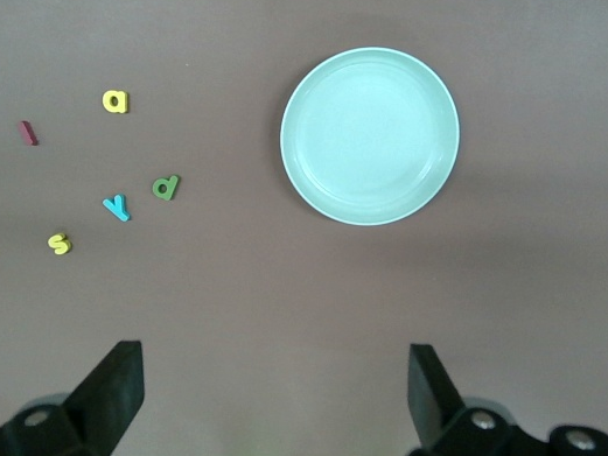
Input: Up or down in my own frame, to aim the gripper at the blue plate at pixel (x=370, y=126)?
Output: Up.
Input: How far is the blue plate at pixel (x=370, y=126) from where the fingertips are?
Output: About 38.6 cm.
